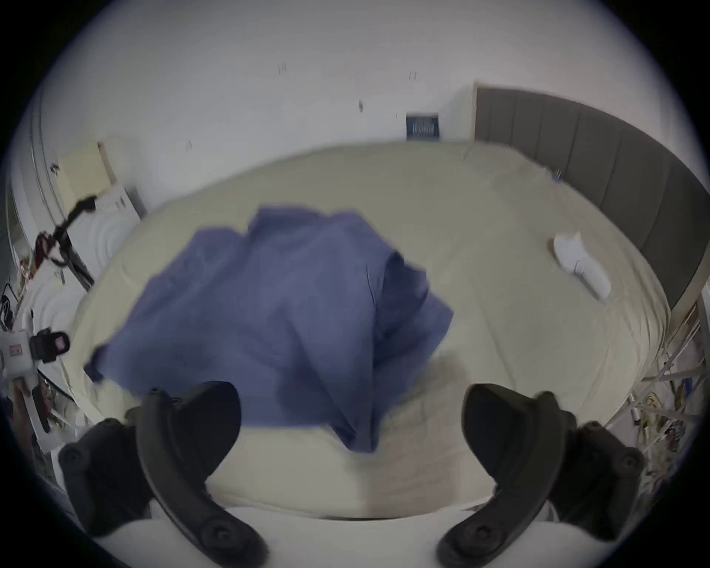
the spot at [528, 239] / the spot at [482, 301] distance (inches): 6.9
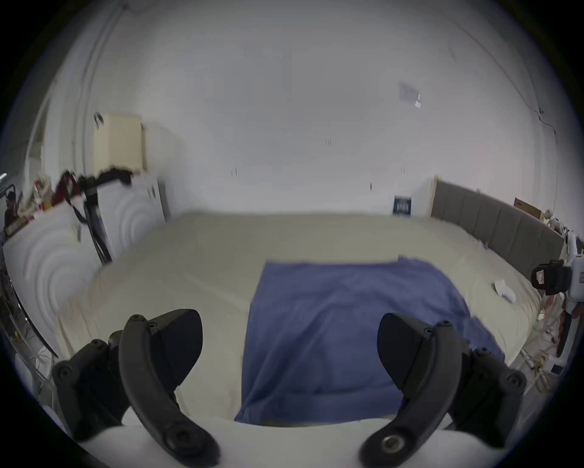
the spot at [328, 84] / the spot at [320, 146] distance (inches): 17.9
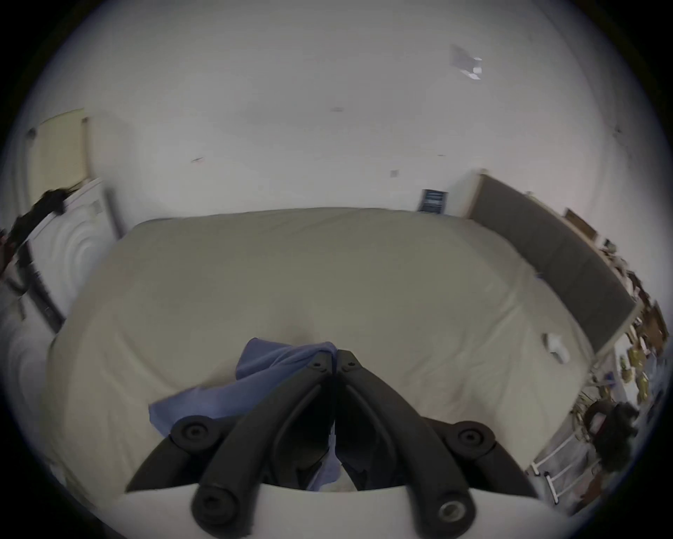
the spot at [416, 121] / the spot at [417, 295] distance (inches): 33.6
